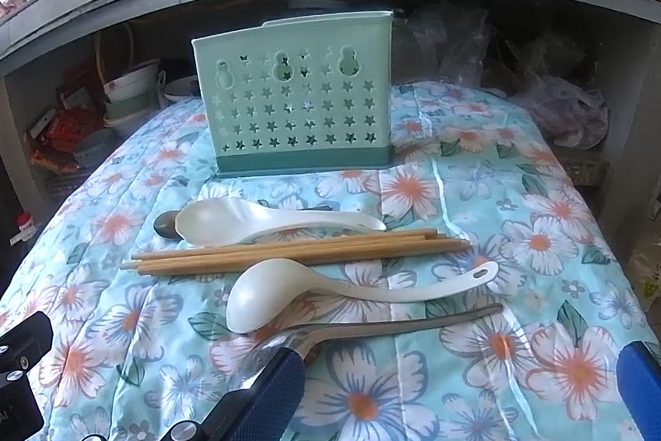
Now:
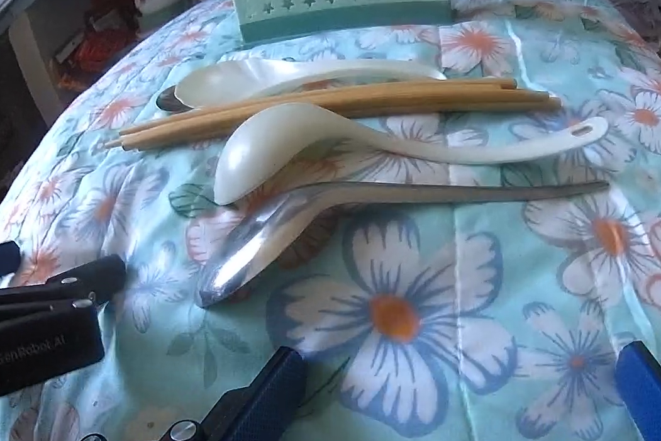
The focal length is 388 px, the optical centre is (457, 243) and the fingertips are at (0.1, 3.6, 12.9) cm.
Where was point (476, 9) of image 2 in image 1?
[410, 145]
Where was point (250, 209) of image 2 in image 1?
[258, 338]
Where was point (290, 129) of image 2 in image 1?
[283, 284]
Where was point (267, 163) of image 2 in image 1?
[270, 309]
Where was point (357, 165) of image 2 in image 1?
[329, 306]
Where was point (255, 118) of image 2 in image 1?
[254, 270]
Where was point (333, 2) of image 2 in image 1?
[294, 146]
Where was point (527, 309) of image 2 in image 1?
[445, 397]
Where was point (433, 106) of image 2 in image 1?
[377, 255]
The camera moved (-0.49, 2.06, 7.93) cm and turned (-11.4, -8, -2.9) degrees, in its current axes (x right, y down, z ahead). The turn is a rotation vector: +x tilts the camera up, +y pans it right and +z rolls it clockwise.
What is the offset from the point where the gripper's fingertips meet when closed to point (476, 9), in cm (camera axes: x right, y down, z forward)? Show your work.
In image 1: (410, 145)
Lens distortion: too large to triangulate
Estimated depth ~ 27.4 cm
Right of the camera ~ 1.5 cm
Down from the camera ~ -19.0 cm
Offset = (right, down, depth) - fingertips = (1.5, -19.0, 27.4) - (0.1, 3.6, 12.9) = (1.4, -22.6, 14.5) cm
Is that point where the fingertips would close? no
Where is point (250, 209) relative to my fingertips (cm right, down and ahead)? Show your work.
In image 1: (258, 338)
Lens distortion: too large to triangulate
Estimated depth ~ 13.8 cm
Right of the camera ~ -8.2 cm
Down from the camera ~ -1.3 cm
Offset = (right, down, depth) - fingertips = (-8.2, -1.3, 13.8) - (0.1, 3.6, 12.9) = (-8.3, -4.9, 0.9) cm
Is that point where the fingertips would close? no
